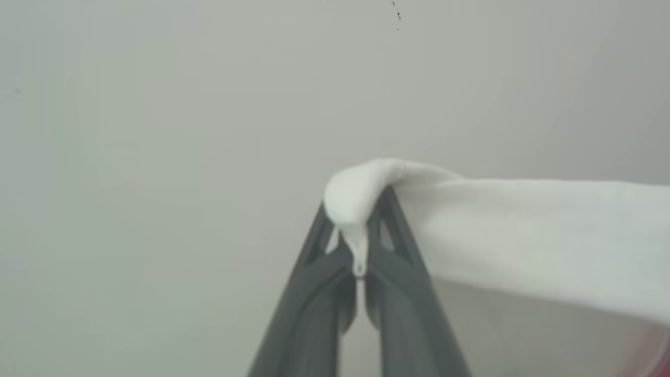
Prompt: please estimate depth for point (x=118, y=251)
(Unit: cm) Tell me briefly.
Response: 65.2 cm from the camera.

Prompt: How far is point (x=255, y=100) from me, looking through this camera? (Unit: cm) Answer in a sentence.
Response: It's roughly 61.4 cm from the lens.

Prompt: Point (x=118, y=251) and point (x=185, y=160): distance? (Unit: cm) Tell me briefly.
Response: Around 15.5 cm, point to point.

